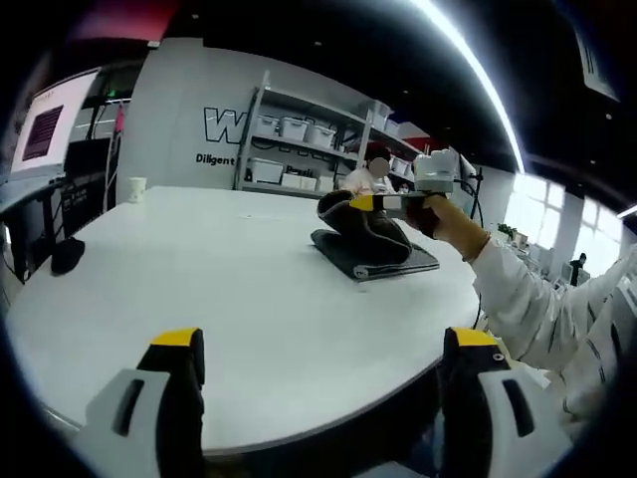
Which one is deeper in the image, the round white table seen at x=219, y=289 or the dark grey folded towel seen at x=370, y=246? The dark grey folded towel.
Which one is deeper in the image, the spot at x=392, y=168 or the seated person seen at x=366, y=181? The spot at x=392, y=168.
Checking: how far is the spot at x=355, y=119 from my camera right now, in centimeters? 254.1 cm.
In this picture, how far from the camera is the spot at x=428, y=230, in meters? 0.332 m.
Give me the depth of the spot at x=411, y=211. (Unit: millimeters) 333 mm.
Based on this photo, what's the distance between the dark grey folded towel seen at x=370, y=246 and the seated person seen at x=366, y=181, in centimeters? 144.2 cm.
